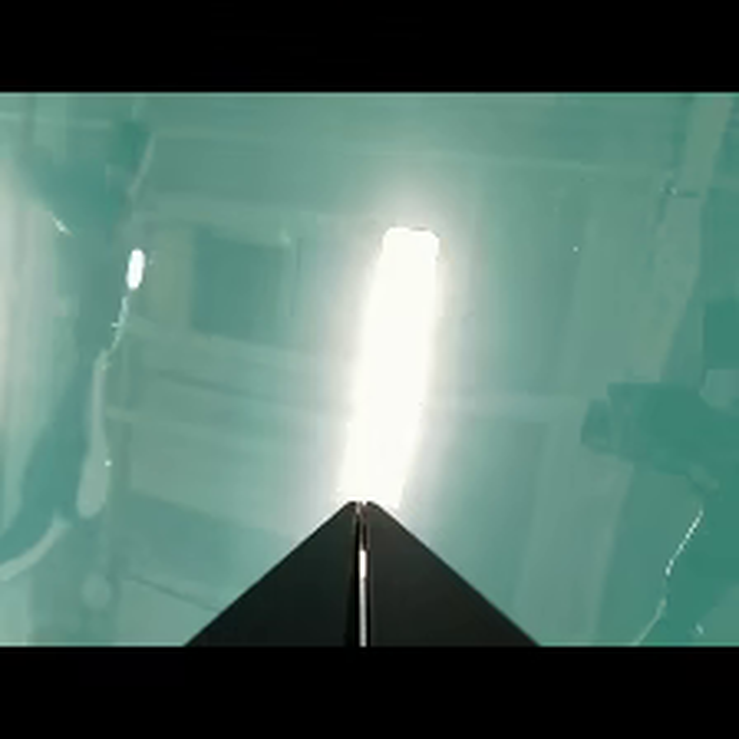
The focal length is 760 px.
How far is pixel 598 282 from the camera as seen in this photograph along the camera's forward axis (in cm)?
32.2

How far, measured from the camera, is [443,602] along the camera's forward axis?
11.7cm

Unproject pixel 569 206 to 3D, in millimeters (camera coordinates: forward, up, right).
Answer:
(323, 87, 106)

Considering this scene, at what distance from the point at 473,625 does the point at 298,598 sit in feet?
0.088

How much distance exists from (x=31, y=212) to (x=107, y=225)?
48 mm

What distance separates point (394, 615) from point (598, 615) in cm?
25.7

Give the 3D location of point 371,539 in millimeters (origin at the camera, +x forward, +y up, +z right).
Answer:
(146, -25, 10)

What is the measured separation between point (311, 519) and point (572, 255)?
0.597 feet

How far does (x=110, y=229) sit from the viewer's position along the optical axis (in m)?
0.421

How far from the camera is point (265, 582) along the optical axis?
0.123m

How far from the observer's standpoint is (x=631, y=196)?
31.2 cm

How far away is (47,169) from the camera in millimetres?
427

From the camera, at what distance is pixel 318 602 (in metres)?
0.117

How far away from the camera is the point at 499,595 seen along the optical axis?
360 millimetres

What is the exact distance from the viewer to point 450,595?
119 mm

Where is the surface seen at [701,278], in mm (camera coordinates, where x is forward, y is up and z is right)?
(306, 53, 153)
